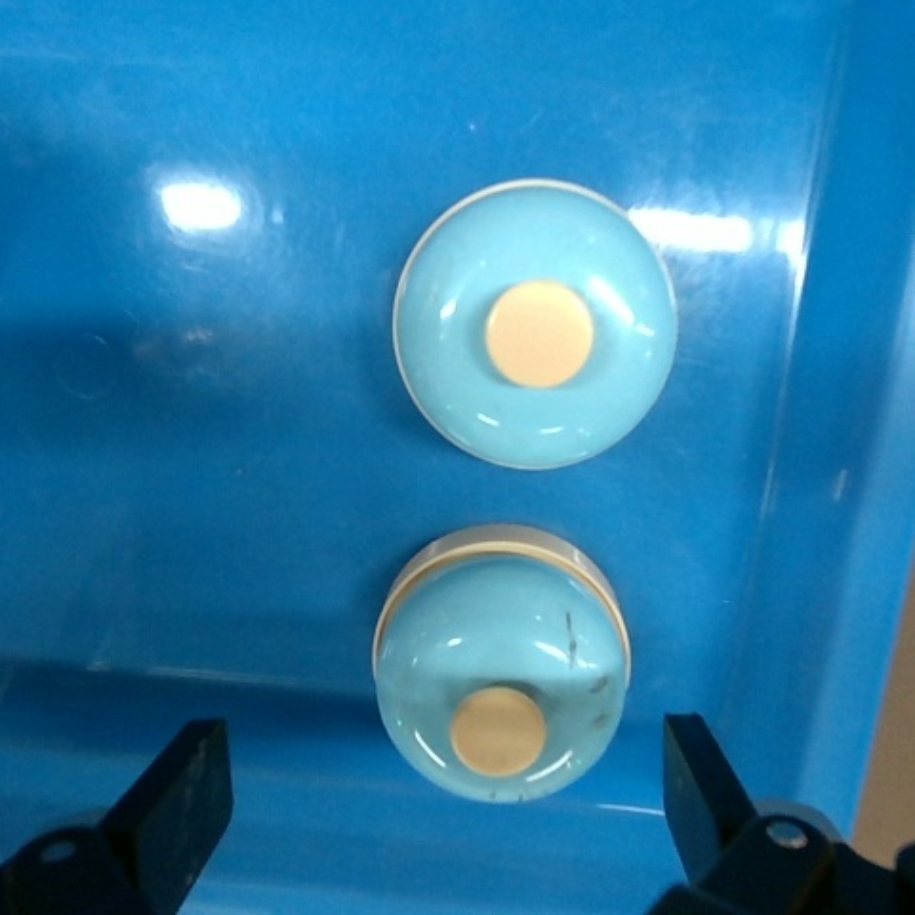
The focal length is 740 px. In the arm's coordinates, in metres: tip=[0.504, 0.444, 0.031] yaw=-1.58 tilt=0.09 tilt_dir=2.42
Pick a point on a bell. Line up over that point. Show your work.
Bell: at (500, 683)
Going straight down, the gripper lands at: (445, 729)
Error right in the image ≈ 0.012 m
Error up in the image ≈ 0.014 m
Image right, in the arm's axes = (cos(yaw), sin(yaw)) = (cos(-1.58), sin(-1.58)) = (-0.009, -1.000)
Image up, in the arm's axes = (-sin(yaw), cos(yaw)) = (1.000, -0.009)
Move = error right × image right + error up × image up = 0.012 × (-0.009, -1.000) + 0.014 × (1.000, -0.009) = (0.014, -0.012) m
Goal = tip + move = (0.504, 0.444) + (0.014, -0.012) = (0.518, 0.432) m
Length of the move = √(0.014² + (-0.012)²) = 0.018 m
Lined up to begin with (within 0.02 m)? 0.018 < 0.02, so yes
